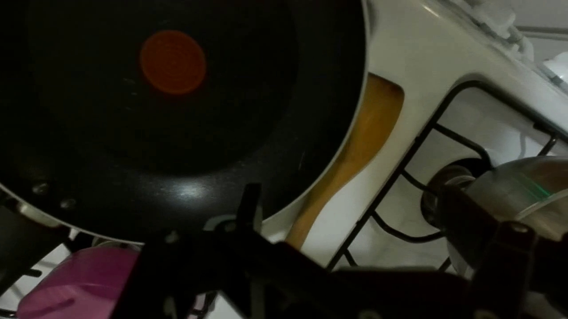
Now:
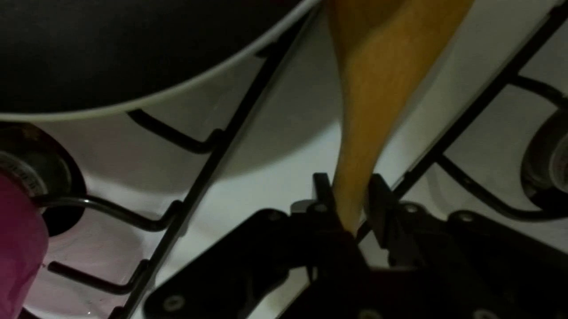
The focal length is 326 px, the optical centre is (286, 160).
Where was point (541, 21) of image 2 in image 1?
[409, 146]
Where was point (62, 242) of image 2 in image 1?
hidden
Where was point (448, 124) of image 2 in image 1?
[373, 197]
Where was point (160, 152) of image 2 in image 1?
hidden
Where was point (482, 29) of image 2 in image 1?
[382, 153]
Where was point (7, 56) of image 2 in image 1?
[171, 215]
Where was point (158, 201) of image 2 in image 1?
hidden
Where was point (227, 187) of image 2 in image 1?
hidden
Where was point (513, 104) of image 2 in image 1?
[407, 180]
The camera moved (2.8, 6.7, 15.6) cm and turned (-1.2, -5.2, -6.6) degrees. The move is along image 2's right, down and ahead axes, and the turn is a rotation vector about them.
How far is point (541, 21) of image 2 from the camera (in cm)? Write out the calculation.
Same point in image 1: (409, 146)
Lens distortion: small
Corrected for the turn = (409, 146) rotated by (1.2, 5.2, 6.6) degrees = (445, 155)
Parallax in y = 155 - 21 = 134 px
Pixels from centre = 155 - 160 = -5 px
Depth = (focal length * move down - pixels from centre * move ahead) / parallax = (326 * 6.7 - (-5) * 15.6) / 134 = (2184.2 - (-78)) / 134 = 2262.2 / 134 = 16.9 cm
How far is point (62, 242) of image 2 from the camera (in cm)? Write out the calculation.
Same point in image 1: hidden, so can't triangulate
Depth by eye: about 24.4 cm
